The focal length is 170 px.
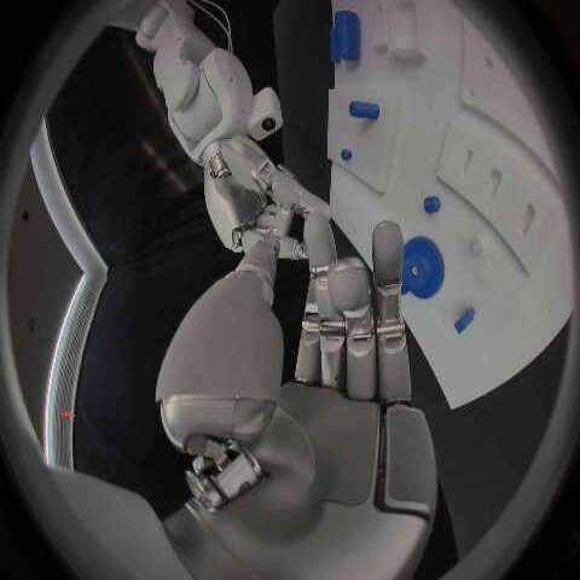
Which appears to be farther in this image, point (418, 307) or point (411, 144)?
point (418, 307)

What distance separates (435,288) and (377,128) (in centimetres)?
16.6

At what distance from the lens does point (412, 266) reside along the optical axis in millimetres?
155

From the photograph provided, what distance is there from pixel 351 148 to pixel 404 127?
0.10 m

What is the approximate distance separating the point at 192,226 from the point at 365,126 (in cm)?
126.8

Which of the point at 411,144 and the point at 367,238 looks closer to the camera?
the point at 411,144

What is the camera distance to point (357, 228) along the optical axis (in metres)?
0.26

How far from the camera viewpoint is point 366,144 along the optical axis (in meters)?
0.18

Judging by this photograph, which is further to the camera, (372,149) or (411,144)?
(372,149)

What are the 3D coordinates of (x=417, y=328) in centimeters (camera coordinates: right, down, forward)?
(16.8, 4.0, 18.3)

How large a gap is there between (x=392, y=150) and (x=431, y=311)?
6.32 inches

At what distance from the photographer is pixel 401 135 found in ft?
0.42

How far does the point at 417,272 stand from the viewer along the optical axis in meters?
0.15

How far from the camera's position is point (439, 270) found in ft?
0.43

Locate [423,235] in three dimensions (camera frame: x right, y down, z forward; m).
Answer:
(0.145, -0.050, 0.145)

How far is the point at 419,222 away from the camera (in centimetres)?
14.5

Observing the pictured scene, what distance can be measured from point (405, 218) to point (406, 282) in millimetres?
62

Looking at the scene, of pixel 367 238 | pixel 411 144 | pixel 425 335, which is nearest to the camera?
pixel 411 144

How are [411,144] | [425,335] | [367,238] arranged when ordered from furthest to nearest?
1. [367,238]
2. [425,335]
3. [411,144]

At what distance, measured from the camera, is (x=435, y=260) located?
0.13m

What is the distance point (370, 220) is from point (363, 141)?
3.67 inches

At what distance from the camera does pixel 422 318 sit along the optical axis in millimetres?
172

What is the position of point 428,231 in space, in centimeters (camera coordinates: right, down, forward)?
(14.6, -5.2, 13.7)
